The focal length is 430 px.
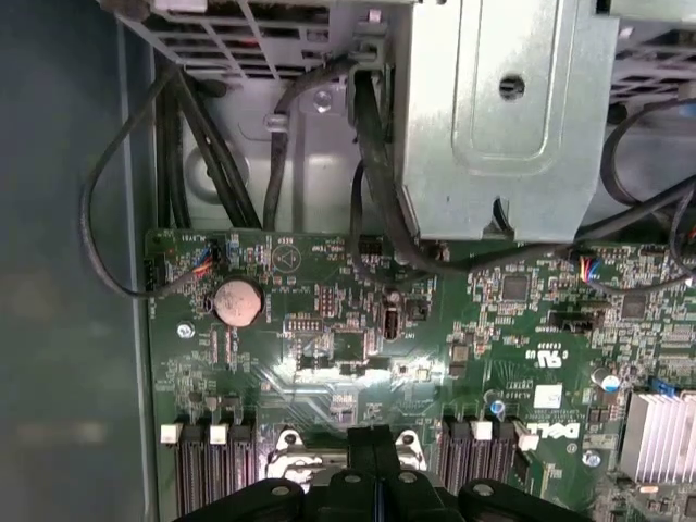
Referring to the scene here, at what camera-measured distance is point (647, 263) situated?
195 mm

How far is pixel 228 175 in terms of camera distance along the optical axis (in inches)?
7.37

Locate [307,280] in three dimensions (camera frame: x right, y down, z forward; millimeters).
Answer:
(-17, 6, 189)

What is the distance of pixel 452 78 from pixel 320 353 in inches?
5.22

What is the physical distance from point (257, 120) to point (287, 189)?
0.109 ft

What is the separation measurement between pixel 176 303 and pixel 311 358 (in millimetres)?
64

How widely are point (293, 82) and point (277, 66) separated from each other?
0.022 meters

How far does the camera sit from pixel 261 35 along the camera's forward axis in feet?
0.406

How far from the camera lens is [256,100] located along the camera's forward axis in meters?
0.190

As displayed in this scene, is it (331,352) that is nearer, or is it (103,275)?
(103,275)

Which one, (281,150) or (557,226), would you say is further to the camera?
(281,150)

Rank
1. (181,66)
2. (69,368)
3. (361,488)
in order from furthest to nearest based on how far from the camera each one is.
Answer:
(181,66) → (69,368) → (361,488)

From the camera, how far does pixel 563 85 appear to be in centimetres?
9.9

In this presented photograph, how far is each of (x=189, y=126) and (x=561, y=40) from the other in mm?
143

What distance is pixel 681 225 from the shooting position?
0.192 m

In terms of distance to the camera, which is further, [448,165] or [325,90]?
[325,90]

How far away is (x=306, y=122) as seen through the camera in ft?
0.621

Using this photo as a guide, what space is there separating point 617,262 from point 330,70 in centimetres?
15.2

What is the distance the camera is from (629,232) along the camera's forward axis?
0.662ft

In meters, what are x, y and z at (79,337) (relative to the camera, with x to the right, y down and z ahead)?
(-0.087, 0.024, 0.140)

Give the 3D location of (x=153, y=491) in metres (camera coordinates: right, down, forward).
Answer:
(-0.090, 0.106, 0.200)

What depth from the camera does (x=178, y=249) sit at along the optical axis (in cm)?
18.4

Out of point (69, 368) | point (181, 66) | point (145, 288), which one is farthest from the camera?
point (145, 288)
